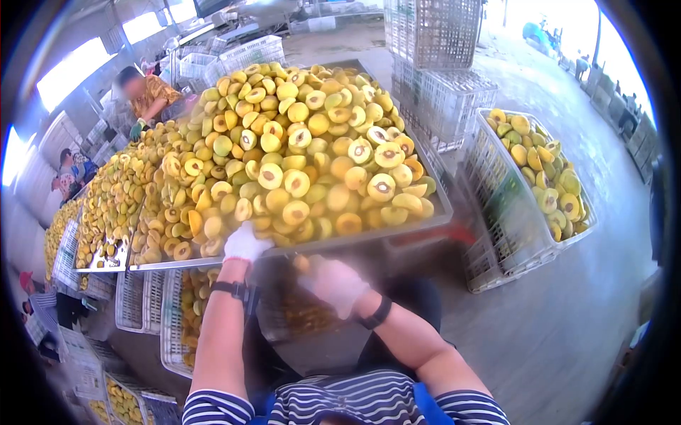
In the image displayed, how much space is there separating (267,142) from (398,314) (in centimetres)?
57.6

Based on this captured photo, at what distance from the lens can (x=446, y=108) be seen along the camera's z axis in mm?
764

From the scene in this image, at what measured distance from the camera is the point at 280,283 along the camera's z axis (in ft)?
2.736

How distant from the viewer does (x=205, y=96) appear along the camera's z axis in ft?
2.064

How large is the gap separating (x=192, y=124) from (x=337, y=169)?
593 mm

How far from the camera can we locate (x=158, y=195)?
0.733 metres

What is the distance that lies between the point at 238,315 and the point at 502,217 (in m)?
0.780

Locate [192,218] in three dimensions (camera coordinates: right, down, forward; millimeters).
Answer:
(-406, 22, 532)

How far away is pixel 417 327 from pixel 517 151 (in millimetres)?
569

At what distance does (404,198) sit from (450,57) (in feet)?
2.497

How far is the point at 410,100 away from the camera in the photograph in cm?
102.2

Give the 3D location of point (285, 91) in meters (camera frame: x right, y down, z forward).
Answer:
(-0.161, -0.399, 0.640)

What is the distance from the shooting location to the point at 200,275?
773mm

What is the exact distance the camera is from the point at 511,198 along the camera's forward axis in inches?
19.58

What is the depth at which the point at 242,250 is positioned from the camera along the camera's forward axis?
0.447 meters

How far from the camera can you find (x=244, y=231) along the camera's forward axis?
49.5cm

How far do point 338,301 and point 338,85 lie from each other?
0.643 meters

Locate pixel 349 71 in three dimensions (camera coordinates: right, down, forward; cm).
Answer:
(7.9, -69.0, 91.8)
